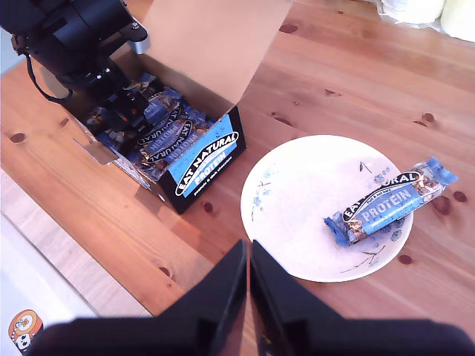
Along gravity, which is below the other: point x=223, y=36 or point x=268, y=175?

Point x=268, y=175 is lower.

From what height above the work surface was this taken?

It's 0.39m up.

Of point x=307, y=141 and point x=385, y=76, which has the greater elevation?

It's point x=307, y=141.

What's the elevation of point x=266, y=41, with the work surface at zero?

Its height is 0.13m.

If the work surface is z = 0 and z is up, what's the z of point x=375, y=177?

Its height is 0.02m.

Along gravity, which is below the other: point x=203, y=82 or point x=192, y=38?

It's point x=203, y=82.

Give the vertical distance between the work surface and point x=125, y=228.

It's 0.00m up.

